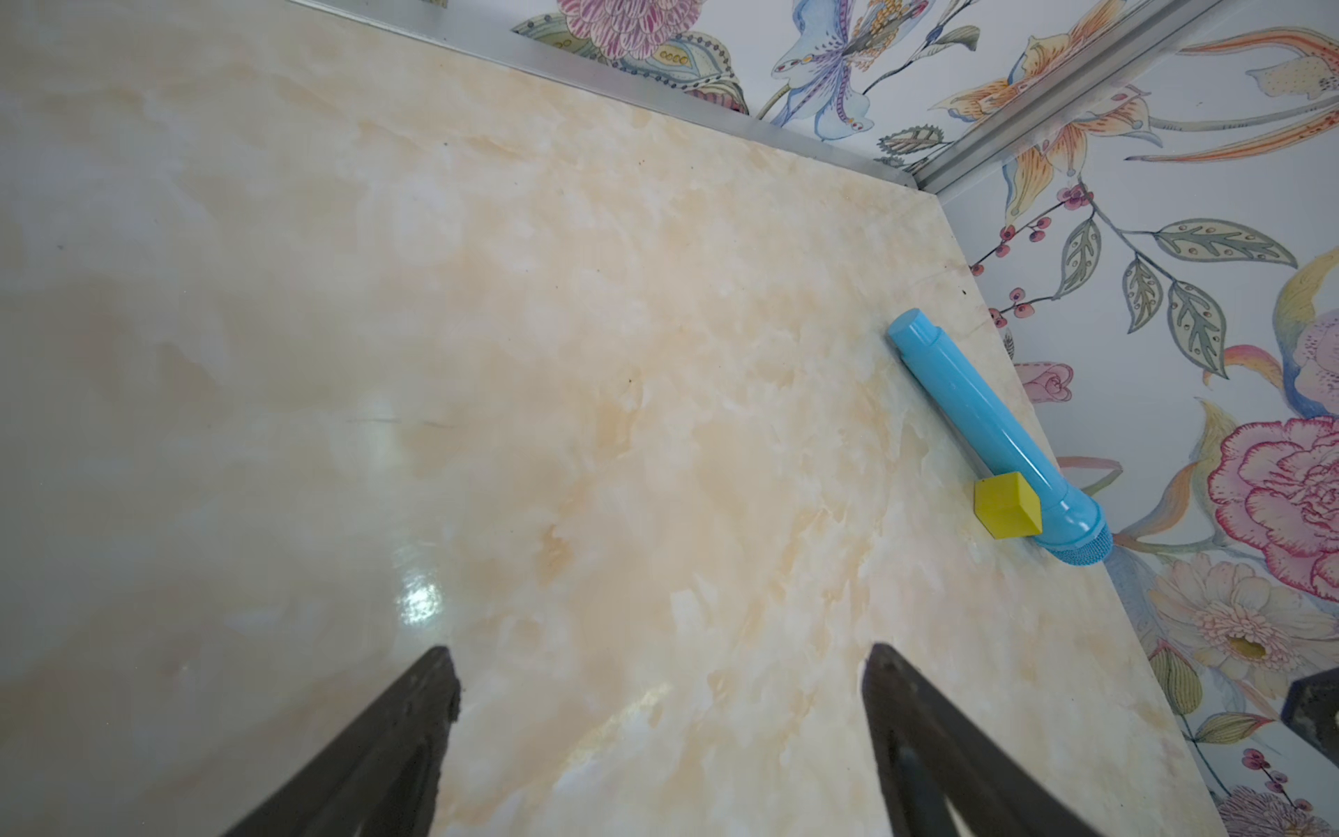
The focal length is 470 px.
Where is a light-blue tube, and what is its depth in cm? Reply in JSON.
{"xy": [972, 413], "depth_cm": 33.0}
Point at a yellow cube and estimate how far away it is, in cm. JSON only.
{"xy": [1005, 515], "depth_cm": 32.4}
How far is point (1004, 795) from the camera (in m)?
0.060
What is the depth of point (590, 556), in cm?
15.6
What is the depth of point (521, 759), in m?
0.126
